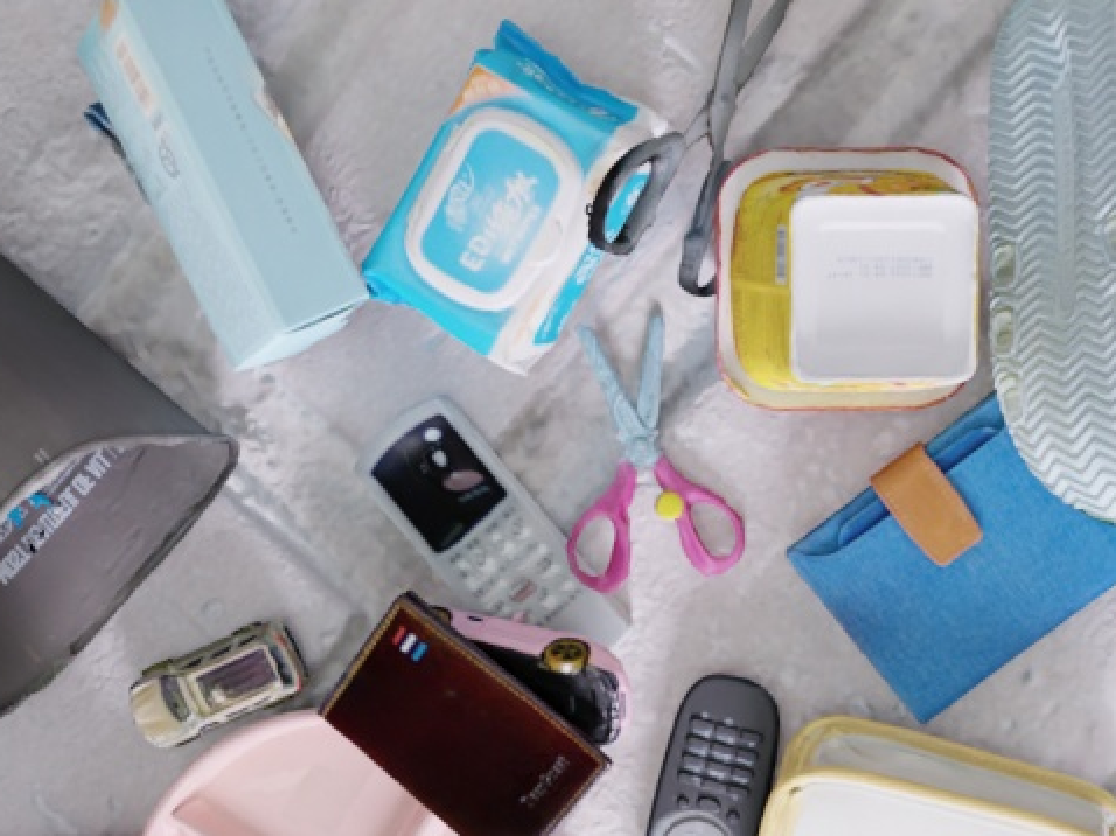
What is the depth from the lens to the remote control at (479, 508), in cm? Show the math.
Edge pixels: (410, 409), (610, 647)
Actual span across the line of sight: about 14.6 cm
Span in the image = sqrt((610 - 410)^2 + (647 - 409)^2) = 311 px
Focal length: about 2140 px
Distance = focal length * actual span / span in the image = 2140 * 14.6 / 311 = 100.5 cm
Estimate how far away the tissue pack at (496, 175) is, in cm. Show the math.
Edge pixels: (583, 80), (446, 332)
Actual span across the line of sight: about 12.9 cm
Span in the image = sqrt((583 - 446)^2 + (332 - 80)^2) = 287 px
Distance = focal length * actual span / span in the image = 2140 * 12.9 / 287 = 96.2 cm
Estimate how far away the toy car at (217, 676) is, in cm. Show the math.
Edge pixels: (132, 719), (298, 650)
Actual span across the line of sight: about 8.7 cm
Span in the image = sqrt((298 - 132)^2 + (719 - 650)^2) = 180 px
Distance = focal length * actual span / span in the image = 2140 * 8.7 / 180 = 103.4 cm
